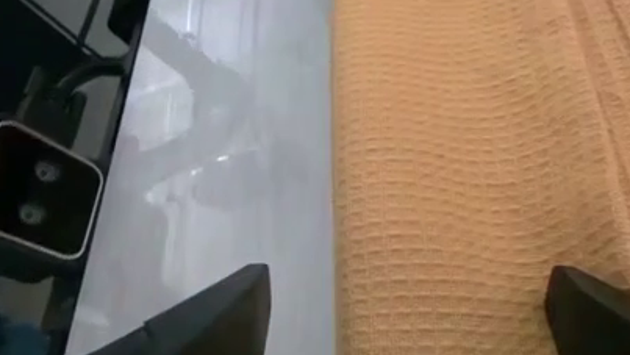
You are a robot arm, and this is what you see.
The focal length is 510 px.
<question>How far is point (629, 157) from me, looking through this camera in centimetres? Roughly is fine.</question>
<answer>11 cm</answer>
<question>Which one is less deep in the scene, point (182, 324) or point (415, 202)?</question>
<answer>Point (182, 324)</answer>
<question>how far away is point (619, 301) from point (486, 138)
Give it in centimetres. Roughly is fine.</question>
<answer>6 cm</answer>
